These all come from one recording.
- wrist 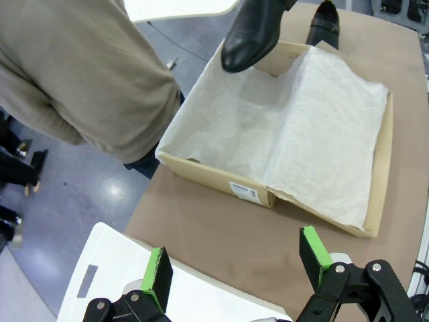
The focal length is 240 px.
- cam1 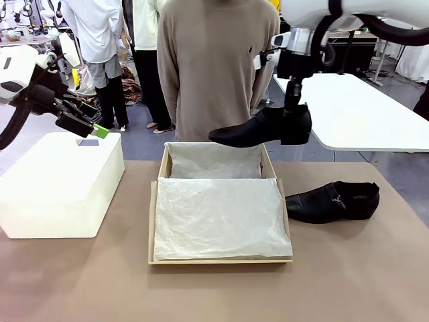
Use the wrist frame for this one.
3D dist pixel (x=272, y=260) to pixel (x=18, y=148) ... 315.5 centimetres
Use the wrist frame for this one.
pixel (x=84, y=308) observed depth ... 35.4 centimetres
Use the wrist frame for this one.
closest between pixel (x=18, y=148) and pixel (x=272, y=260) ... pixel (x=272, y=260)
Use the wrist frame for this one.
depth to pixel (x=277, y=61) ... 53.5 centimetres
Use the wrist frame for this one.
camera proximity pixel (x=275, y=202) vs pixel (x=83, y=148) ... pixel (x=275, y=202)
